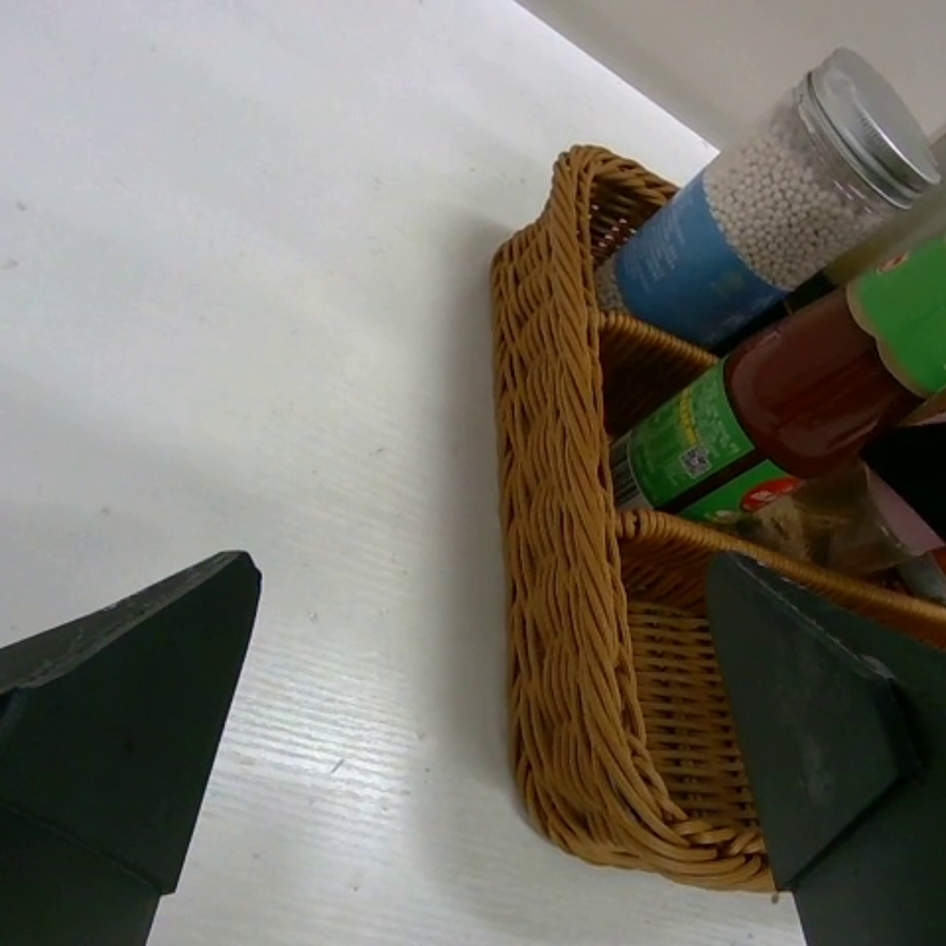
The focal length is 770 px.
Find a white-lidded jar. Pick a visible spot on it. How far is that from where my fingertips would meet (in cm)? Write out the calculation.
Where the fingertips would meet: pixel (477, 569), depth: about 14.9 cm
White-lidded jar: pixel (838, 158), depth: about 24.8 cm
Ahead = object depth - fingertip depth = 24.8 - 14.9 = 9.9 cm
Right of the fingertips: about 11.4 cm
Down from the fingertips: about -12.2 cm
Distance = sqrt(ahead^2 + right^2 + down^2) = sqrt(9.9^2 + 11.4^2 + (-12.2)^2) = 19.4 cm
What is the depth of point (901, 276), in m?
0.215
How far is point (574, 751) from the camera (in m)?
0.225
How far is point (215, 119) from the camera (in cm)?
31.0
